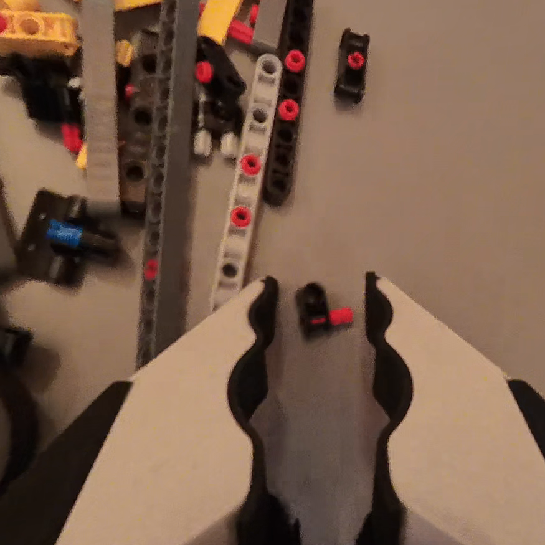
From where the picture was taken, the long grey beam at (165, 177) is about 5.7 inches away.
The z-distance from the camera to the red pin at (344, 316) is 6.0 inches.
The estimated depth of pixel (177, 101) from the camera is 5.8 inches.
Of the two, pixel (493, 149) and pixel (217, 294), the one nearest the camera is pixel (217, 294).
